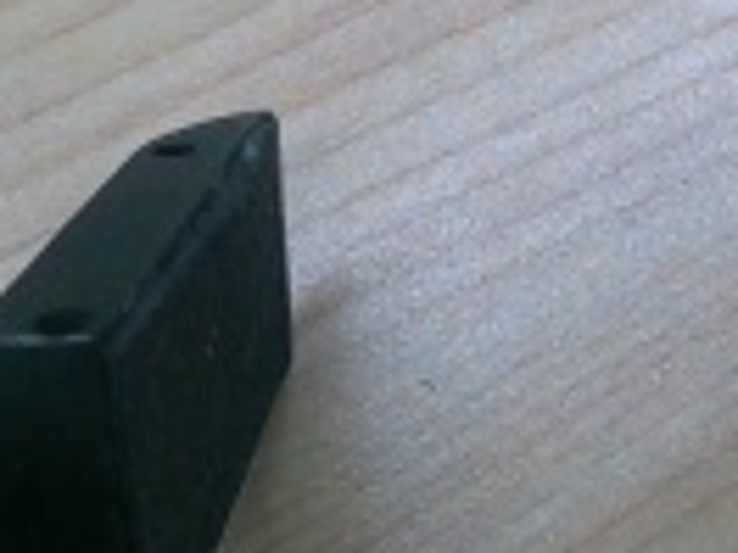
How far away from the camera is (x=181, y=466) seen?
9.0cm

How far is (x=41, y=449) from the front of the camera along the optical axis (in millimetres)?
81

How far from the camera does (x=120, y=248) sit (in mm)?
89

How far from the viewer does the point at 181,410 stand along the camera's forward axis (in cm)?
9.0

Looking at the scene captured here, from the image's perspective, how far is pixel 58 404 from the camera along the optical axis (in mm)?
79

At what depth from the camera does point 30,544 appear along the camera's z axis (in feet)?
0.273

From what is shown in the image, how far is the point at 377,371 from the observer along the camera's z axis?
0.152 m

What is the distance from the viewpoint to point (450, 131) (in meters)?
0.165
